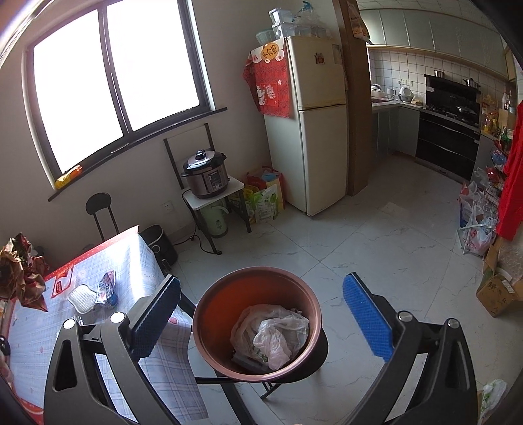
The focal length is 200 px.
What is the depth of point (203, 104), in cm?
144.5
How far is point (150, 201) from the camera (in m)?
1.420
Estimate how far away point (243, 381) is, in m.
0.265
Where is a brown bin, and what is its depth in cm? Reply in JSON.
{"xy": [247, 286], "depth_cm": 46.4}
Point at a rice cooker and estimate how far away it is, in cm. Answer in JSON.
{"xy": [204, 168], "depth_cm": 116.5}
